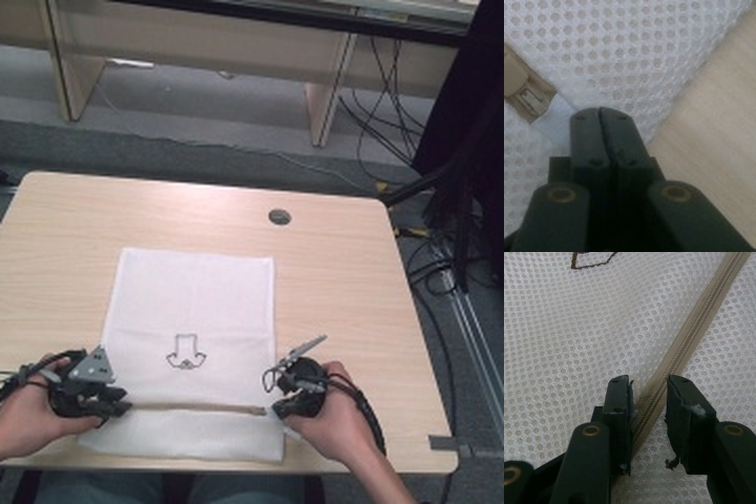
Please tell me the depth of the zipper slider at (508, 78) as seen from the camera. Measure in mm. Number only.
106
Give me the depth of the surface at (550, 105). Measure in mm. Number only.
97
Depth to the surface at (635, 102), please. Measure in mm. Number only.
106
farther from camera: the surface at (711, 104) or the surface at (609, 204)?
surface at (711, 104)
